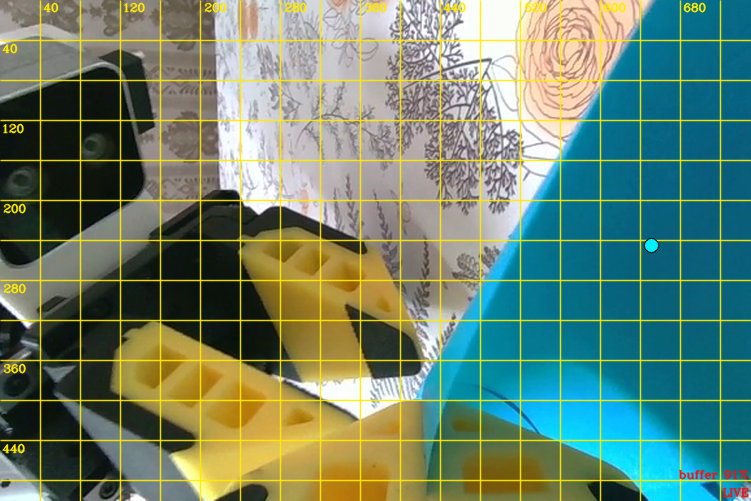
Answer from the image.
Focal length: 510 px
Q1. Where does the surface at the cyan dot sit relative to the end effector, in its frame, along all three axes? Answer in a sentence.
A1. The surface at the cyan dot is 1.5 inches to the right, 1.3 inches up and 0.3 inches forward.

